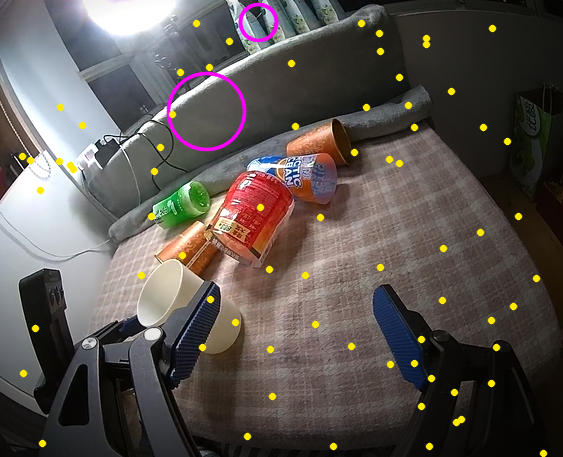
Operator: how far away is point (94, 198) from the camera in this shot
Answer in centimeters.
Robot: Approx. 54.8 cm.
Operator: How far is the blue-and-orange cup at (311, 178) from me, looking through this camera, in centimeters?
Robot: Approx. 27.1 cm.
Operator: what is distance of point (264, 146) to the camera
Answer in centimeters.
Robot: Approx. 39.8 cm.
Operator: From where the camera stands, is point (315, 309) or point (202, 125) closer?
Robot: Point (315, 309).
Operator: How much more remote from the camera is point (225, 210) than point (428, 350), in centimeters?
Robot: Approx. 20.0 cm.
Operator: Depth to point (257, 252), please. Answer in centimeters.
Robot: Approx. 25.8 cm.
